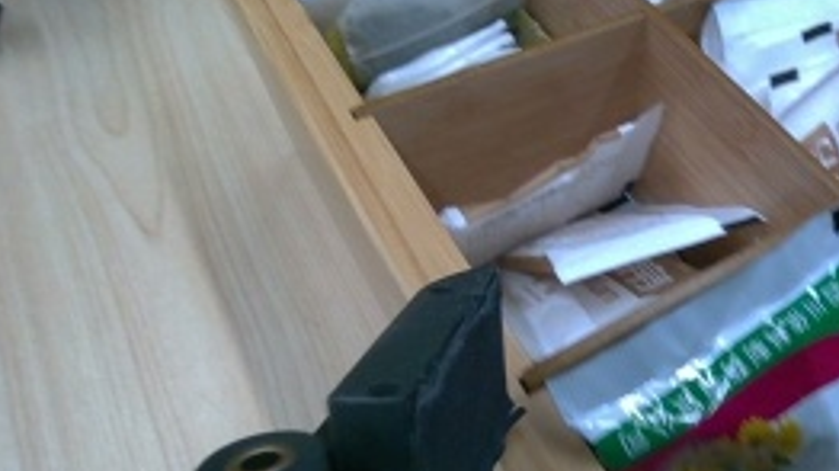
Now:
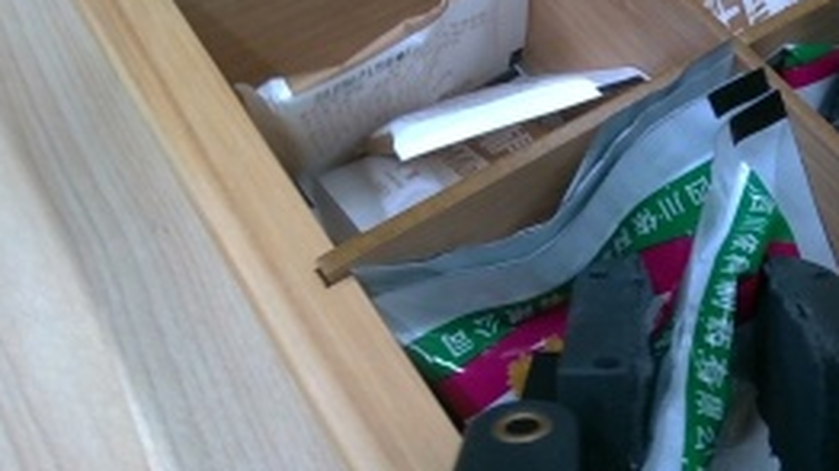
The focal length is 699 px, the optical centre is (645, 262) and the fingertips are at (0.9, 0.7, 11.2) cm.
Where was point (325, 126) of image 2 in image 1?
[480, 247]
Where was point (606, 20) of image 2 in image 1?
[726, 167]
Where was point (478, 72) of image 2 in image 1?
[600, 200]
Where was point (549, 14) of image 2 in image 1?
[668, 156]
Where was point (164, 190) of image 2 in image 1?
[318, 289]
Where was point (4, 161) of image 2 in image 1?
[186, 260]
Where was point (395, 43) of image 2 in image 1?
[549, 181]
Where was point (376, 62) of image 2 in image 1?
[533, 196]
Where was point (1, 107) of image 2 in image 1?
[187, 213]
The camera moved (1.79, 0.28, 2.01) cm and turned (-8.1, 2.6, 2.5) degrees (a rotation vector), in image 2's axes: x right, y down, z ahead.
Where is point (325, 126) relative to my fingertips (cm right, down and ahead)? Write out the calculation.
In image 1: (480, 247)
Lens distortion: small
Without the rotation = (480, 247) rotated by (8.1, -2.6, -2.5) degrees = (441, 155)
Parallax in x = 441 - 325 = 116 px
Pixels from centre = 441 - 645 = -204 px
Depth = (focal length · move right - pixels from centre · move ahead) / parallax = (699 · 1.79 - (-204) · 2.01) / 116 = (1251.21 - (-410.04)) / 116 = 1661.25 / 116 = 14.3 cm
Right of the camera = (x - centre x) · depth / focal length = (325 - 645) · 14.3 / 699 = -6.5 cm
Down from the camera = (y - centre y) · depth / focal length = (126 - 262) · 14.3 / 699 = -2.8 cm
From the fingertips = (right, down, depth) - fingertips = (-6.5, -2.8, 14.3) - (0.9, 0.7, 11.2) = (-7.4, -3.5, 3.1) cm
Between the fingers? no
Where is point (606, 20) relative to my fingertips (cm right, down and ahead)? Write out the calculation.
In image 1: (726, 167)
Lens distortion: small
Without the rotation = (726, 167) rotated by (8.1, -2.6, -2.5) degrees = (689, 61)
Parallax in x = 689 - 606 = 83 px
Pixels from centre = 689 - 645 = 44 px
Depth = (focal length · move right - pixels from centre · move ahead) / parallax = (699 · 1.79 - 44 · 2.01) / 83 = (1251.21 - 88.44) / 83 = 1162.77 / 83 = 14.0 cm
Right of the camera = (x - centre x) · depth / focal length = (606 - 645) · 14.0 / 699 = -0.8 cm
Down from the camera = (y - centre y) · depth / focal length = (20 - 262) · 14.0 / 699 = -4.8 cm
From the fingertips = (right, down, depth) - fingertips = (-0.8, -4.8, 14.0) - (0.9, 0.7, 11.2) = (-1.7, -5.5, 2.8) cm
Between the fingers? no
